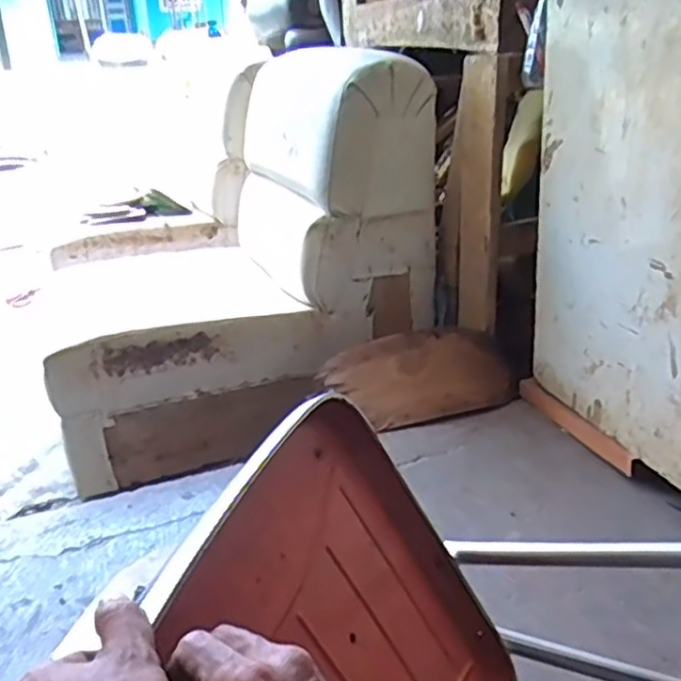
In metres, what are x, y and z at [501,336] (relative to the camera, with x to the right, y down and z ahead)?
(0.290, -0.008, 1.257)

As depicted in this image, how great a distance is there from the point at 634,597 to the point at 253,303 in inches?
36.46

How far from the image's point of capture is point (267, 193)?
5.118 feet

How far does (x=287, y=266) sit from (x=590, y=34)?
2.410 ft

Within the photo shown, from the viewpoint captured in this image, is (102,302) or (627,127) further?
(102,302)

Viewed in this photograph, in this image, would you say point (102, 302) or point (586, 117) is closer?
point (586, 117)

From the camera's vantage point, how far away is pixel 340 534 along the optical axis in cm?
58.7

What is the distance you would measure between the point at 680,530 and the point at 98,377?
2.992ft

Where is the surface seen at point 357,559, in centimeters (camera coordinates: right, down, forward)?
(1.5, 18.6, 59.3)

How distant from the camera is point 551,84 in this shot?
3.296 ft

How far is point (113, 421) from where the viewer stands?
1.211 meters

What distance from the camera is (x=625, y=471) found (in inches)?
39.94

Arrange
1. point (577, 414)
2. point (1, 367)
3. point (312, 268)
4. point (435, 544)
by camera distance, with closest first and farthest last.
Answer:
1. point (435, 544)
2. point (577, 414)
3. point (312, 268)
4. point (1, 367)

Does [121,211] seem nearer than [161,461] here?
No

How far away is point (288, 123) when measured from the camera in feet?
4.425

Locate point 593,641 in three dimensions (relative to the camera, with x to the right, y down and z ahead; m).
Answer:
(0.280, 0.333, 0.773)

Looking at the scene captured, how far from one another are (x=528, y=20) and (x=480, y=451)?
25.56 inches

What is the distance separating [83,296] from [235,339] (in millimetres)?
723

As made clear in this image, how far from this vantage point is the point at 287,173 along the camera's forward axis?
135.9 cm

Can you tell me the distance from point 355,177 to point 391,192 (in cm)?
7.8

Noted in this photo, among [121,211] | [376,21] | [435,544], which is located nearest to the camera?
[435,544]

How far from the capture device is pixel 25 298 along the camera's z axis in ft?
7.171

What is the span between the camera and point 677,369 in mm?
883
